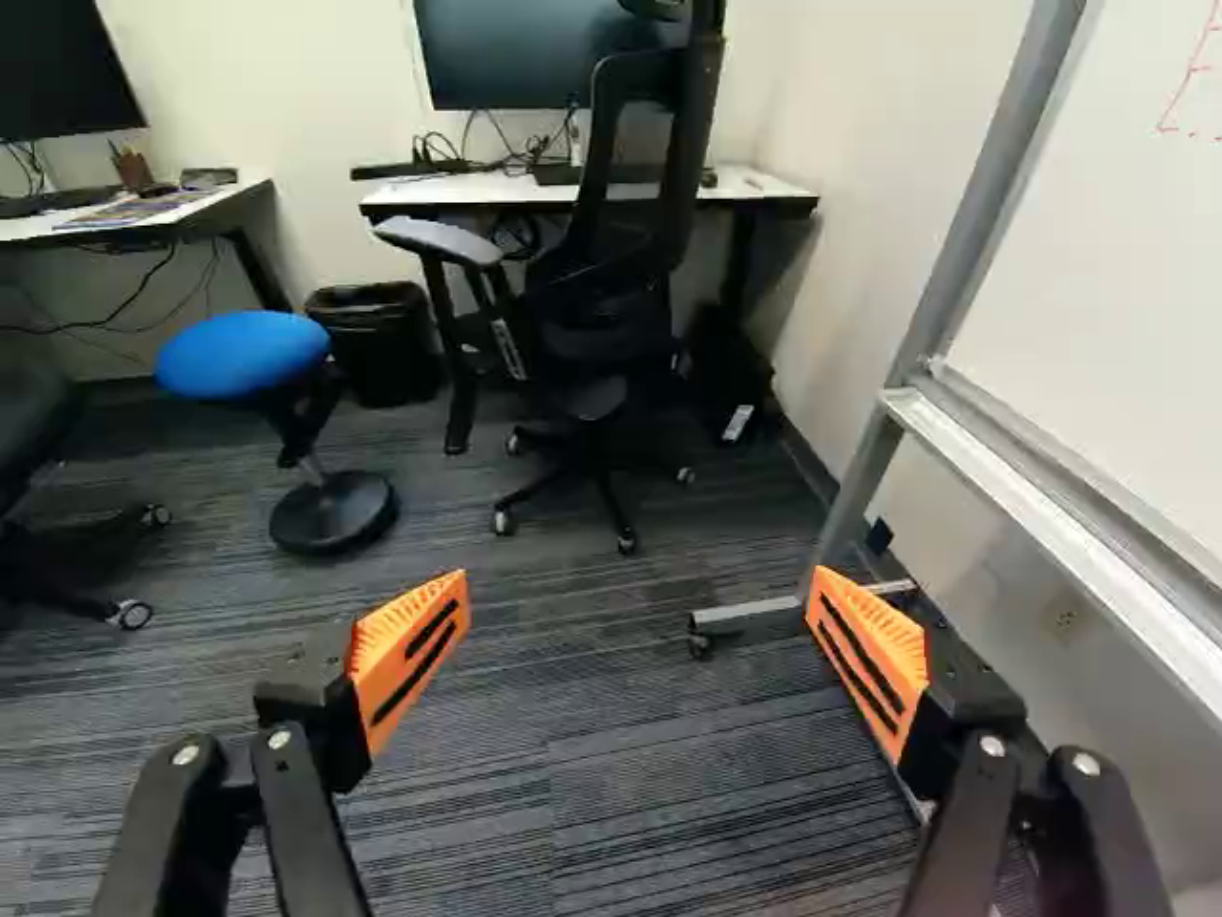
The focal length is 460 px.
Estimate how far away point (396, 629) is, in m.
0.140
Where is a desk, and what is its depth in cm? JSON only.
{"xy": [556, 191], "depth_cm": 124.2}
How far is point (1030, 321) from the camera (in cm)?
49.0
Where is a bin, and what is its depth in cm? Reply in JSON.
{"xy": [377, 344], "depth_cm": 164.1}
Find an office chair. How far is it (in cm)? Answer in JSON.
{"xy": [611, 287], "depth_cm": 90.7}
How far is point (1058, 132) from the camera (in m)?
0.436
